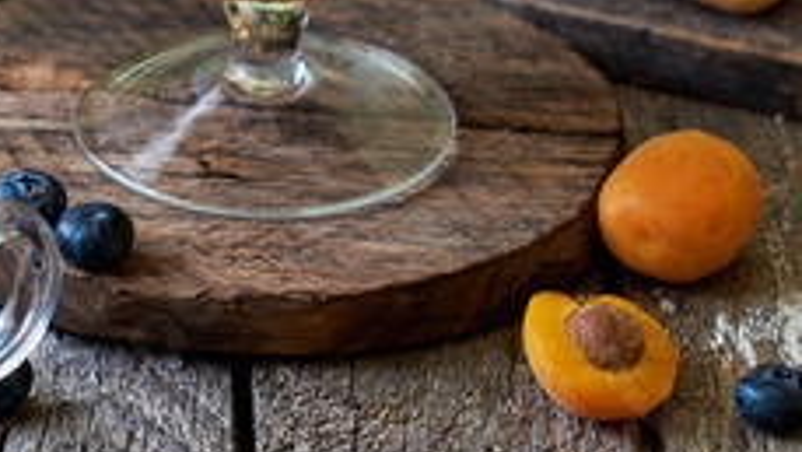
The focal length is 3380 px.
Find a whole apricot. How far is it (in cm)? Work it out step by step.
Location: (681, 204)
Edge pixels: (604, 243), (754, 169)
Size in pixels = sqrt((754 - 604)^2 + (243 - 169)^2) = 167 px
Physical size ≈ 4.7 cm
Distance from the camera = focal length * physical size / size in pixels = 3380 * 4.7 / 167 = 95.1 cm
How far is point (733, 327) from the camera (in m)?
0.932
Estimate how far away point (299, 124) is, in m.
0.999
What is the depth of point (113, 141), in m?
0.988
